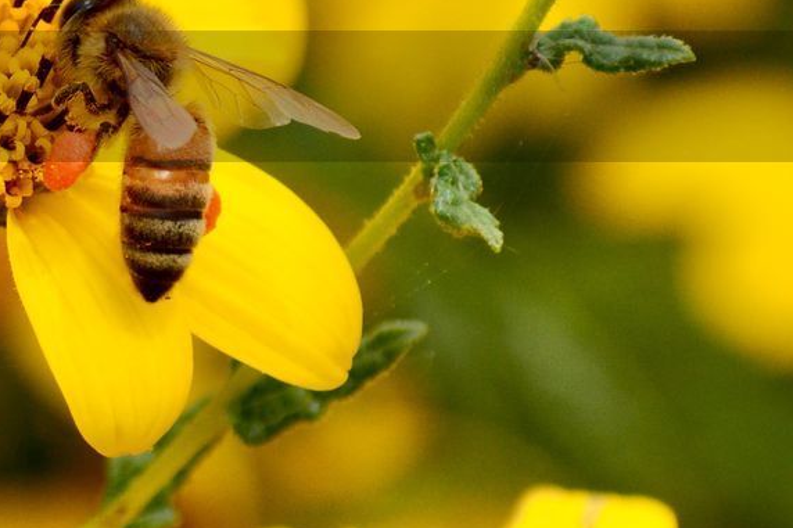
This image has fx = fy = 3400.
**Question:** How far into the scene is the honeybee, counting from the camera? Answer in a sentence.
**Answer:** The honeybee sits about 15.7 centimetres away.

